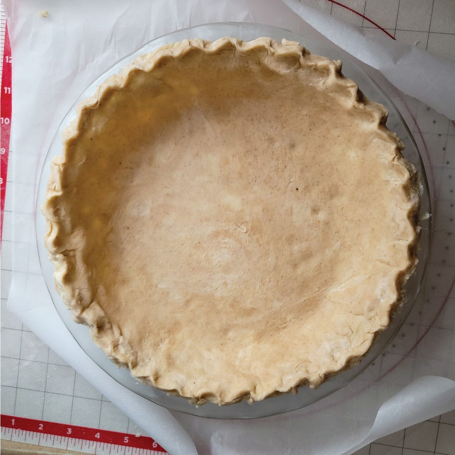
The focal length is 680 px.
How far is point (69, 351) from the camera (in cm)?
52.0
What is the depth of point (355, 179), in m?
0.448
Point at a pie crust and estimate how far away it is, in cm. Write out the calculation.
Pixel: (230, 218)
Opposite edges: (50, 177), (416, 261)
Span in pixels = sqrt((416 - 50)^2 + (261 - 177)^2) = 376 px
Physical span ≈ 25.2 cm
Depth = focal length * physical span / span in pixels = 680 * 25.2 / 376 = 45.6 cm
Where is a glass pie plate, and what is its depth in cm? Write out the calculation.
Pixel: (303, 391)
Opposite edges: (196, 413), (295, 33)
Span in pixels = sqrt((295 - 196)^2 + (413 - 33)^2) = 393 px
Physical span ≈ 27.5 cm
Depth = focal length * physical span / span in pixels = 680 * 27.5 / 393 = 47.6 cm
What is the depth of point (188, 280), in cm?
46.5
